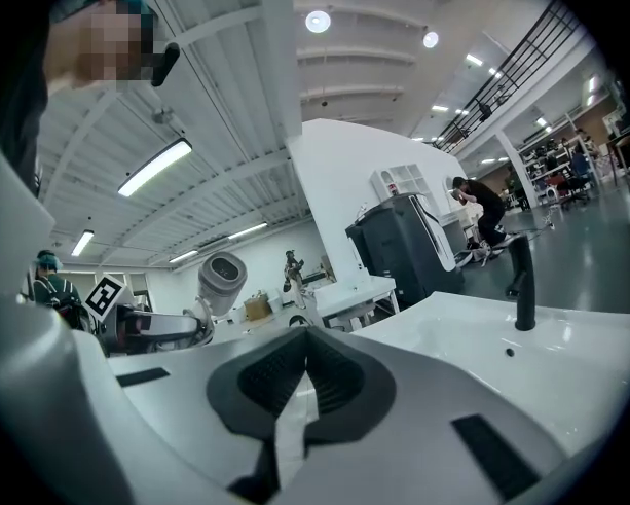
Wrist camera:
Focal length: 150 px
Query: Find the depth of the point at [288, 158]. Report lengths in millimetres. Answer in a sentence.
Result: From where the picture was taken, the point at [288, 158] is about 2208 millimetres away.
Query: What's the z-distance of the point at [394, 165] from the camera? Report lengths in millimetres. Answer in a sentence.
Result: The z-distance from the camera to the point at [394, 165] is 2719 millimetres.
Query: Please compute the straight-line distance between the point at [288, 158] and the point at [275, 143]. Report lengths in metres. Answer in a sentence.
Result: Taking depth into account, the point at [288, 158] and the point at [275, 143] are 0.304 metres apart.
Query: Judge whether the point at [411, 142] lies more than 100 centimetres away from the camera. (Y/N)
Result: Y
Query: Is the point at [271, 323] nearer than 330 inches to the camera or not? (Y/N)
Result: Y
